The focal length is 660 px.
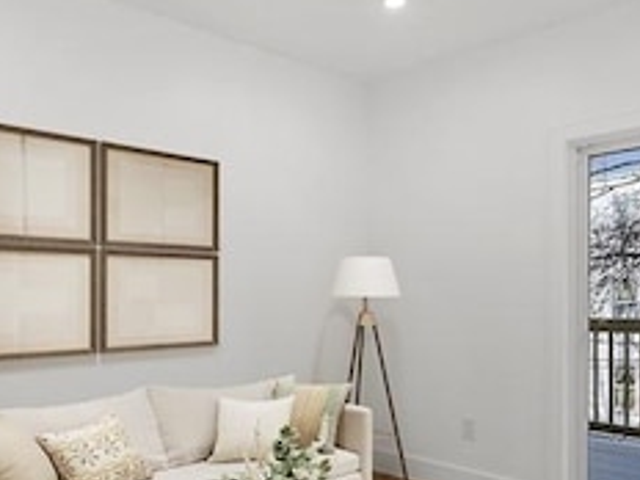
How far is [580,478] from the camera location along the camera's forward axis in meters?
3.79

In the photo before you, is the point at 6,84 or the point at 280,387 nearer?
the point at 6,84

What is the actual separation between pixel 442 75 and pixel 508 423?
221 centimetres

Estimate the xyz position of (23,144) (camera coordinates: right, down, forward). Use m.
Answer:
(-1.40, -0.43, 3.04)

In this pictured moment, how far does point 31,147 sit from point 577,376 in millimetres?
3154

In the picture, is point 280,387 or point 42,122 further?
point 280,387

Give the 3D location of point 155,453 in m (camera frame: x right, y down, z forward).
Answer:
(-0.84, 1.08, 3.15)

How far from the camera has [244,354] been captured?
13.2ft

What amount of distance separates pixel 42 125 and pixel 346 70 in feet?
7.35

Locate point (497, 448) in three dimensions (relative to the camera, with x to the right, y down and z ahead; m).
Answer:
(1.04, 1.28, 3.99)

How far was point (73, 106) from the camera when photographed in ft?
10.8

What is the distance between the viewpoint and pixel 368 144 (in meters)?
4.88

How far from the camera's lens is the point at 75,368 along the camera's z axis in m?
3.18

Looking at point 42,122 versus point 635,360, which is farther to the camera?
point 635,360

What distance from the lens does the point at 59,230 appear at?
10.3 ft

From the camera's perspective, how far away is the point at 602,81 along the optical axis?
12.5ft

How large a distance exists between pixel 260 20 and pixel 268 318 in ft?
5.72

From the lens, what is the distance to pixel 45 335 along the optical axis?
304cm

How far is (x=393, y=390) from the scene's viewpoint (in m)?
4.55

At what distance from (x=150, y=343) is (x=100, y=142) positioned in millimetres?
1078

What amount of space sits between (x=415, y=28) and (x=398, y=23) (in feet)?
0.43
